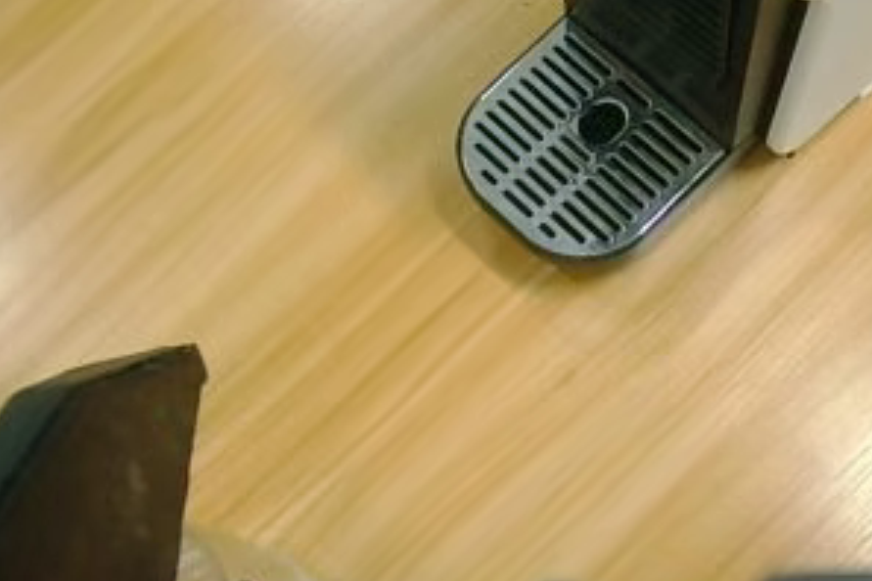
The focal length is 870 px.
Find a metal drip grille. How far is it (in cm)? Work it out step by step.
Pixel: (576, 156)
Edges: (497, 82), (656, 221)
Apparent span = √((656 - 497)² + (221 - 82)²) = 211 px
Physical span ≈ 8.1 cm
Depth = focal length · physical span / apparent span = 870 · 8.1 / 211 = 33.4 cm
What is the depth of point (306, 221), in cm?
34.8
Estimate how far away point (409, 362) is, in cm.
33.2
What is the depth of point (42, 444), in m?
0.084
